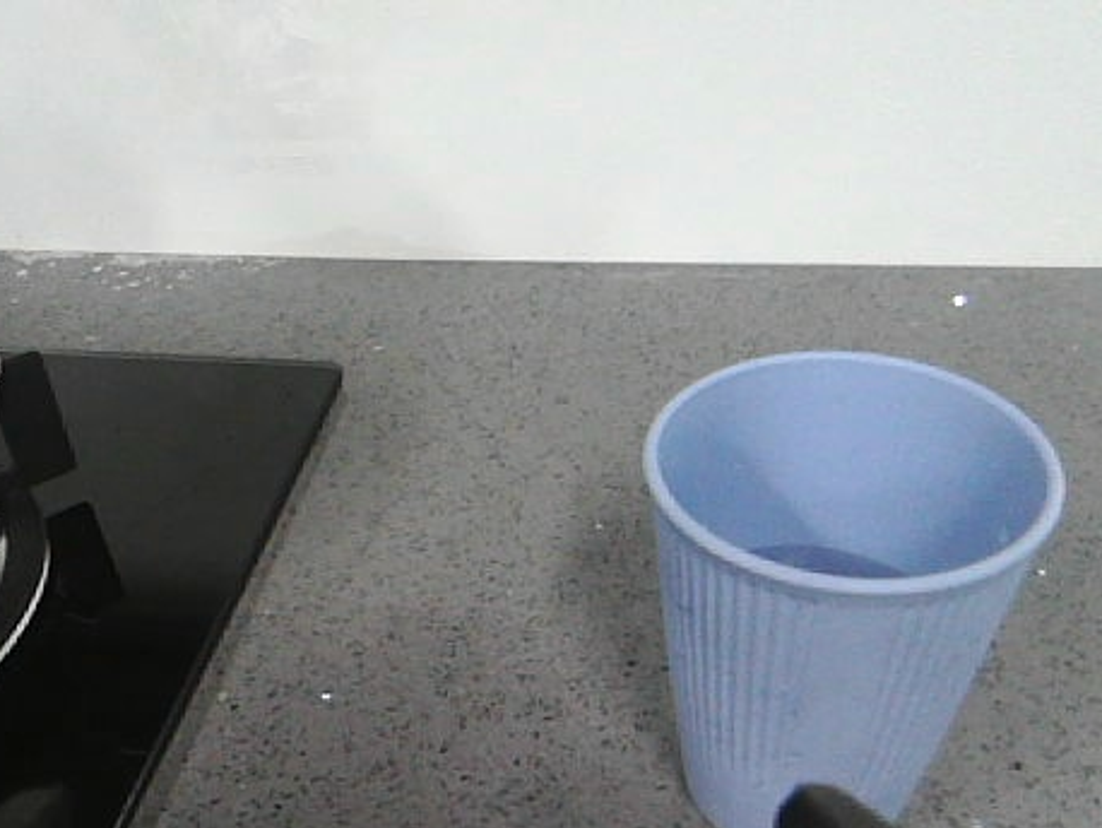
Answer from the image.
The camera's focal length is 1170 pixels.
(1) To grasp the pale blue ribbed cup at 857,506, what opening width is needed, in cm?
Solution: Roughly 7.2 centimeters
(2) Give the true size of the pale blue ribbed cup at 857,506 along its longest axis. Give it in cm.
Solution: Roughly 11.0 centimeters
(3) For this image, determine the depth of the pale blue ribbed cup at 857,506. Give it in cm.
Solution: Roughly 29.2 centimeters
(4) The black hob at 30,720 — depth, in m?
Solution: Roughly 0.345 meters
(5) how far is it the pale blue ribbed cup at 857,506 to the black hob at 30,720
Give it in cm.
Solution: Roughly 23.7 centimeters
